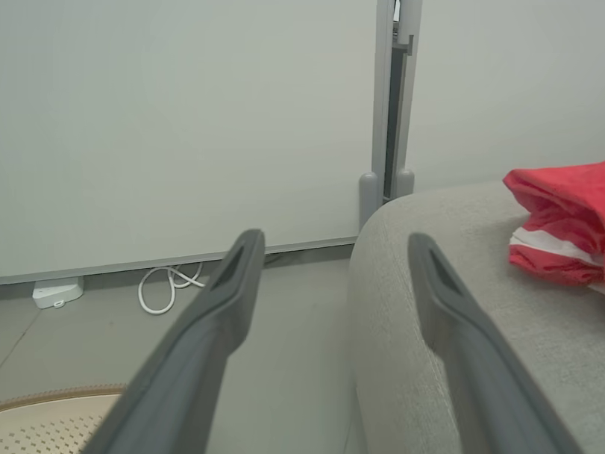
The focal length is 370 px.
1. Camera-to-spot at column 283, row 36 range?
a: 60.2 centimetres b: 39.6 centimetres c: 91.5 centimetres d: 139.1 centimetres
a
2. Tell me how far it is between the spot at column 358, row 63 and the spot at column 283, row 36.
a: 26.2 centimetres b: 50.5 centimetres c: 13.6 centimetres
c
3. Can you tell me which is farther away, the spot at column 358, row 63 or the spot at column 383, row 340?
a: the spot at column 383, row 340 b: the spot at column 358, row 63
b
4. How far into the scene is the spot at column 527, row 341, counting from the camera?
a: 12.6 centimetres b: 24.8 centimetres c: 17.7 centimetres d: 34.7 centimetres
b
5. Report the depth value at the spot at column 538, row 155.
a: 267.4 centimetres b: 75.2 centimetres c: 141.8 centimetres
b
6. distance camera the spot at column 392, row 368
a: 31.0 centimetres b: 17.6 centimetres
a
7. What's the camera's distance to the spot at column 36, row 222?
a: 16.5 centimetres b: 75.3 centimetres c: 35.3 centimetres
b
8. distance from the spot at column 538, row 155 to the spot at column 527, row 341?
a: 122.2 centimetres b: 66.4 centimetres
b
